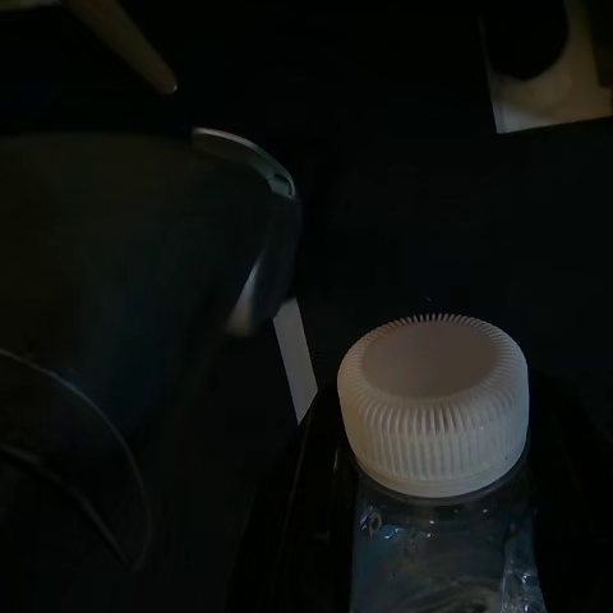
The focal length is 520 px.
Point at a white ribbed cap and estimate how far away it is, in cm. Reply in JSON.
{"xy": [432, 386], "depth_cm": 7.1}
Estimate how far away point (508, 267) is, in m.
0.637
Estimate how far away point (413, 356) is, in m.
0.076
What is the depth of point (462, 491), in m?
0.070
